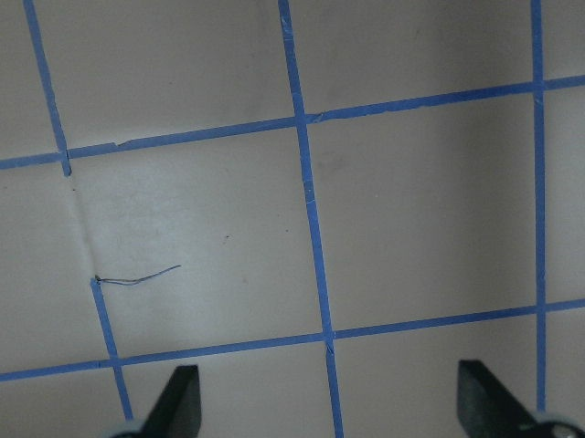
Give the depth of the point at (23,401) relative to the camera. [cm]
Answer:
It's roughly 50.1 centimetres from the lens.
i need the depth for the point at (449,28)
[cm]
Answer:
Its depth is about 41.0 centimetres.
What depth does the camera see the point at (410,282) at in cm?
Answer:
46.7 centimetres.
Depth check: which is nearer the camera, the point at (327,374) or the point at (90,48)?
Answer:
The point at (90,48) is the nearer one.
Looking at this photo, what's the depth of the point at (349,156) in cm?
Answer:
It's roughly 43.7 centimetres from the lens.
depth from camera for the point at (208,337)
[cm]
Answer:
The point at (208,337) sits about 48.2 centimetres away.
